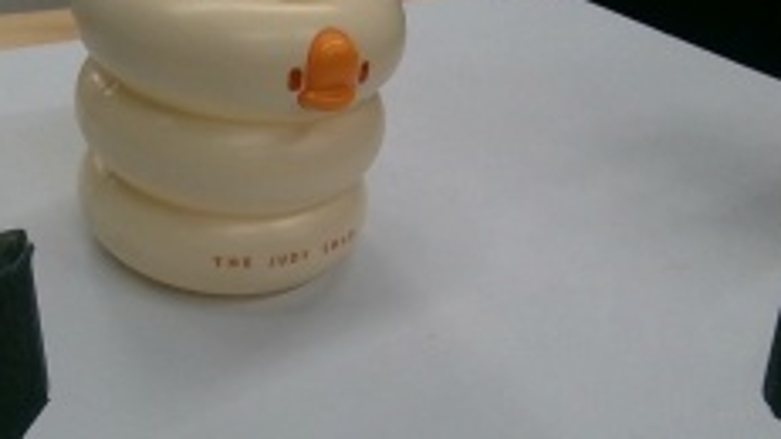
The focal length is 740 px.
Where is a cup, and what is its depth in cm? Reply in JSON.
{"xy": [241, 62], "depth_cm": 19.6}
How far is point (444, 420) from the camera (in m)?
0.22
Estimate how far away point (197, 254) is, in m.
0.23
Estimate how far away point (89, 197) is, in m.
0.25
